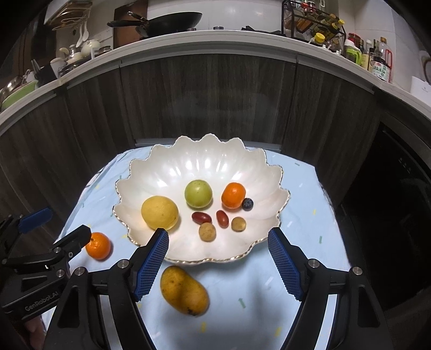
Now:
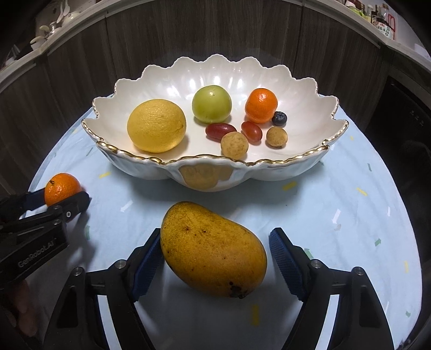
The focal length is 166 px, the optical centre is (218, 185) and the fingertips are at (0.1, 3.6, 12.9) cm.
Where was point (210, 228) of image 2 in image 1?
[183, 282]
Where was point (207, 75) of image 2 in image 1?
[201, 157]
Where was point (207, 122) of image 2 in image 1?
[194, 208]
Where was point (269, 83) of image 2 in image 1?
[245, 171]
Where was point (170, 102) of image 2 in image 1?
[168, 202]
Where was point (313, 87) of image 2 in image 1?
[278, 178]
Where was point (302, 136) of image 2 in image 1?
[259, 222]
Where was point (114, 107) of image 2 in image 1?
[130, 186]
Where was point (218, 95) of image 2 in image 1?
[201, 190]
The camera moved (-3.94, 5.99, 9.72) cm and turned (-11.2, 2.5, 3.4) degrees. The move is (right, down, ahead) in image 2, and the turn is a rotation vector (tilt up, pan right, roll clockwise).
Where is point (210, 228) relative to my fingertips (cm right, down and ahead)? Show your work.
Same point in image 1: (183, 282)
Lens distortion: too large to triangulate
Depth: about 9.0 cm
Right of the camera = (x - centre x) * depth / focal length = (210 - 218) * 9.0 / 166 = -0.4 cm
Down from the camera = (y - centre y) * depth / focal length = (228 - 185) * 9.0 / 166 = 2.3 cm
From the fingertips = (right, down, depth) - fingertips = (-0.4, 2.3, 9.0) - (0.1, 3.6, 12.9) = (-0.5, -1.3, -3.9) cm
Between the fingers? no
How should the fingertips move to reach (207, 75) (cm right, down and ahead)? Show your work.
Same point in image 1: (201, 157)
Lens distortion: too large to triangulate
Depth: about 24.1 cm
Right of the camera: about -1.8 cm
Down from the camera: about -18.9 cm
From the fingertips = (right, down, depth) - fingertips = (-1.8, -18.9, 24.1) - (0.1, 3.6, 12.9) = (-1.9, -22.5, 11.2) cm
Between the fingers? no
